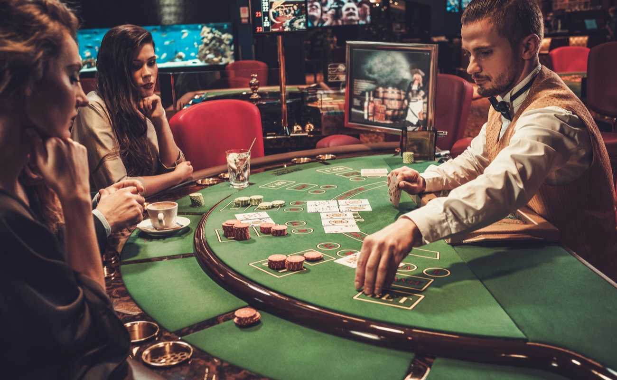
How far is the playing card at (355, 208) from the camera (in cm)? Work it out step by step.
Edges: (339, 209), (371, 208)
Real span: about 12.0 cm
Apparent span = sqrt((371 - 339)^2 + (209 - 208)^2) = 32 px
Focal length: about 540 px
Distance from the camera = focal length * real span / apparent span = 540 * 12.0 / 32 = 202.5 cm
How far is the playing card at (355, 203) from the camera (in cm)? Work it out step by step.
Edges: (338, 203), (368, 201)
Real span: about 12.0 cm
Apparent span = sqrt((368 - 338)^2 + (203 - 201)^2) = 30 px
Distance from the camera = focal length * real span / apparent span = 540 * 12.0 / 30 = 216.0 cm
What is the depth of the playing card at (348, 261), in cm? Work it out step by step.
Edges: (334, 262), (359, 253)
Real span: about 7.6 cm
Apparent span = sqrt((359 - 334)^2 + (262 - 253)^2) = 27 px
Distance from the camera = focal length * real span / apparent span = 540 * 7.6 / 27 = 152.0 cm
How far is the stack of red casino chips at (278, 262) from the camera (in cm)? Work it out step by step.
Edges: (267, 262), (285, 262)
Real span: about 5.1 cm
Apparent span = 285 - 267 = 18 px
Distance from the camera = focal length * real span / apparent span = 540 * 5.1 / 18 = 153.0 cm
